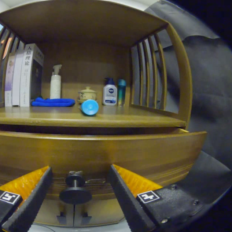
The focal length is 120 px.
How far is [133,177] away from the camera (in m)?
0.114

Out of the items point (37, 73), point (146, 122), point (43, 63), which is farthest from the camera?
point (43, 63)

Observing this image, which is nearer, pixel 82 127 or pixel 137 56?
pixel 82 127

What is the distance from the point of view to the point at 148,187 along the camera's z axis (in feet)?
0.294

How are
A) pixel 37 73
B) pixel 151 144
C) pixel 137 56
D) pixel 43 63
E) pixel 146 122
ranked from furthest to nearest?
1. pixel 137 56
2. pixel 43 63
3. pixel 37 73
4. pixel 146 122
5. pixel 151 144

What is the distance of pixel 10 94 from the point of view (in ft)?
0.899

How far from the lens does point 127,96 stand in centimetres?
57.6

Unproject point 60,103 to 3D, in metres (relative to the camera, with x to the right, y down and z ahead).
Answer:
(-0.177, -0.050, 0.350)

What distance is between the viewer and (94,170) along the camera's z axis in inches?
5.53

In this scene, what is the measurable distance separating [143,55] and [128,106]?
28.9 centimetres

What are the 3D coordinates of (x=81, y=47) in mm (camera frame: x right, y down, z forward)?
(-134, -384, 465)

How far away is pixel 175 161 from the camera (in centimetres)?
19.5

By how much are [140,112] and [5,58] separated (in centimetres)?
51.3

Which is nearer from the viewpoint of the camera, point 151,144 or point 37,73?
point 151,144

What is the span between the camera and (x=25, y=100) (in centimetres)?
29.9

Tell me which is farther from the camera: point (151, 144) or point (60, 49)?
point (60, 49)

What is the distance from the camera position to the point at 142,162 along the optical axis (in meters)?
0.164

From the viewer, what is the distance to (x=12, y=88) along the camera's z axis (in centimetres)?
27.2

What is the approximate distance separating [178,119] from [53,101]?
385 mm

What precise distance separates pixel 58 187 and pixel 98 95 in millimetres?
464

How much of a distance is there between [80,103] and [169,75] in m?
0.763

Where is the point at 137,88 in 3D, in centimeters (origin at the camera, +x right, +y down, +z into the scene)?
(10.6, -14.2, 51.9)

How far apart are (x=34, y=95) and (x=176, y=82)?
2.948 feet
